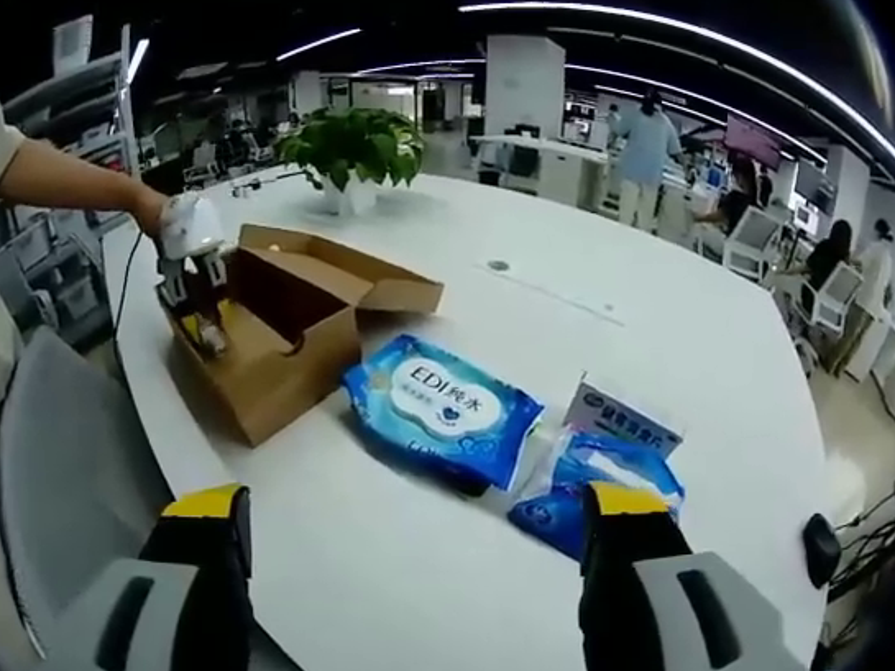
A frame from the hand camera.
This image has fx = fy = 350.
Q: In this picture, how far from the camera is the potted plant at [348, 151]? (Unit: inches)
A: The depth of the potted plant at [348, 151] is 28.0 in.
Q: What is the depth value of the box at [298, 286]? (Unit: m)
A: In this image, the depth of the box at [298, 286] is roughly 0.405 m.
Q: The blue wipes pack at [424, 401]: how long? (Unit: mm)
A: Measured end to end, the blue wipes pack at [424, 401] is approximately 172 mm.
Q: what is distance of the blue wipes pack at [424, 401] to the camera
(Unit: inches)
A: Relative to the camera, the blue wipes pack at [424, 401] sits at a depth of 12.2 in.
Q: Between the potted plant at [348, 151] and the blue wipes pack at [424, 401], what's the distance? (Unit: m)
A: Straight-line distance, the potted plant at [348, 151] to the blue wipes pack at [424, 401]: 0.655 m.
